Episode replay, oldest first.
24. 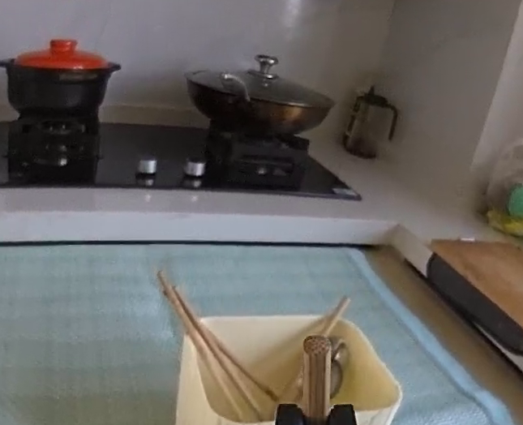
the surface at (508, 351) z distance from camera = 24.5 in
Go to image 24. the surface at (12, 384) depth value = 17.6 in
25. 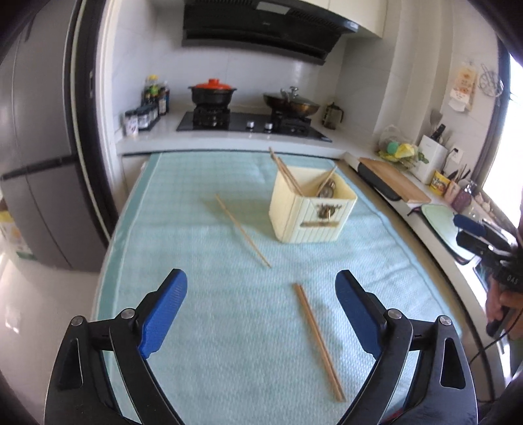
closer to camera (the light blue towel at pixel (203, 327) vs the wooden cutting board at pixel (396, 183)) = the light blue towel
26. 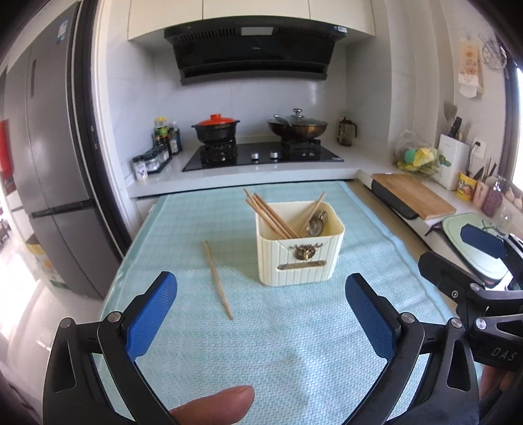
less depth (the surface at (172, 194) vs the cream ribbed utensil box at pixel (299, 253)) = the cream ribbed utensil box at pixel (299, 253)
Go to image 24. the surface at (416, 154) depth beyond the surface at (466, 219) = 7.8 in
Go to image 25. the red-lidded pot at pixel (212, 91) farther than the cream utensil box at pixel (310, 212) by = 15.5 in
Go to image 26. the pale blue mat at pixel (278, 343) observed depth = 11.3 in
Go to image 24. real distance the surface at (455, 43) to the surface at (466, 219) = 17.0 in
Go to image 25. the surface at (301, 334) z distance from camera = 11.0 in
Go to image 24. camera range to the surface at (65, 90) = 33.6 in
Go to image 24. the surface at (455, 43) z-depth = 42.8 in
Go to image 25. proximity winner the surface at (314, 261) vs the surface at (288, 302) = the surface at (288, 302)
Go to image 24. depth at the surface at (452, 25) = 43.3 in
